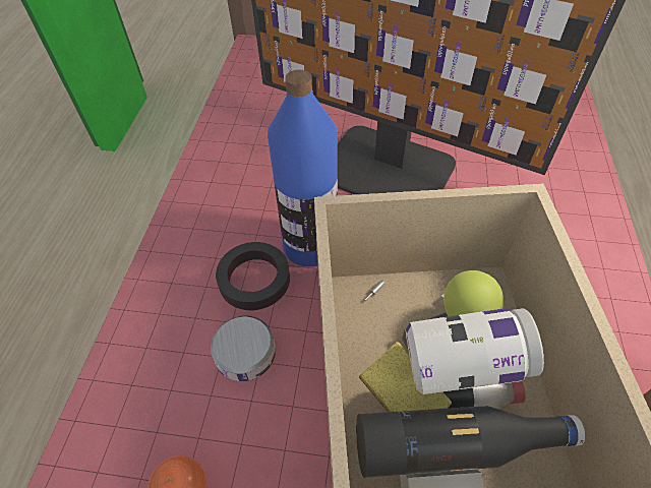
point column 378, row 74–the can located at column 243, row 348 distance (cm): 45.6
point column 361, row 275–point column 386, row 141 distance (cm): 25.6
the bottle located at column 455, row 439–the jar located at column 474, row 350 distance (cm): 8.9
